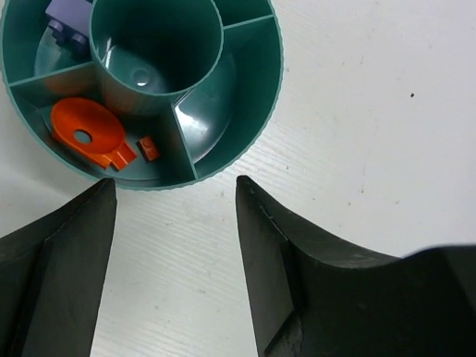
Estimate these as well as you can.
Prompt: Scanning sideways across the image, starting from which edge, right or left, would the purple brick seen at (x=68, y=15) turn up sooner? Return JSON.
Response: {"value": "left"}

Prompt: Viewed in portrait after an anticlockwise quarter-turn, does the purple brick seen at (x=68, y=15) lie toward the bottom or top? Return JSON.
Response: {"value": "bottom"}

